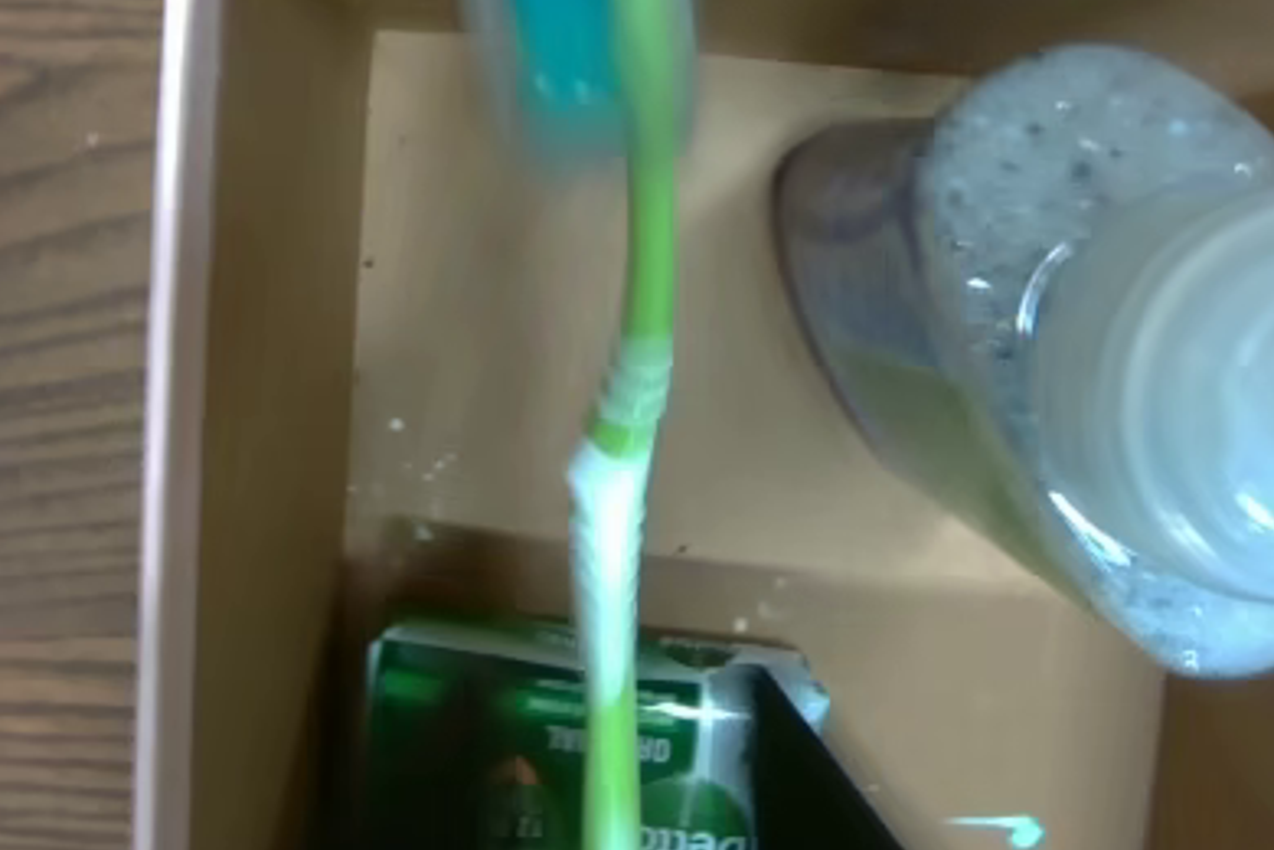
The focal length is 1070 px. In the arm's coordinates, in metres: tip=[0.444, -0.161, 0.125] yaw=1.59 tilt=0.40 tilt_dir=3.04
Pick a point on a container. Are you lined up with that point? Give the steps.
Container: at (383, 292)
Where the gripper would land: (589, 457)
Error right in the image ≈ -0.043 m
Error up in the image ≈ 0.035 m
Image right, in the arm's axes = (cos(yaw), sin(yaw)) = (cos(1.59), sin(1.59)) = (-0.019, 1.000)
Image up, in the arm's axes = (-sin(yaw), cos(yaw)) = (-1.000, -0.019)
Move = error right × image right + error up × image up = -0.043 × (-0.019, 1.000) + 0.035 × (-1.000, -0.019) = (-0.034, -0.044) m
New position = tip + move = (0.444, -0.161) + (-0.034, -0.044) = (0.410, -0.205) m
Distance to move = √((-0.034)² + (-0.044)²) = 0.056 m
Lined up (within 0.02 m)? 0.056 ≥ 0.02, so no
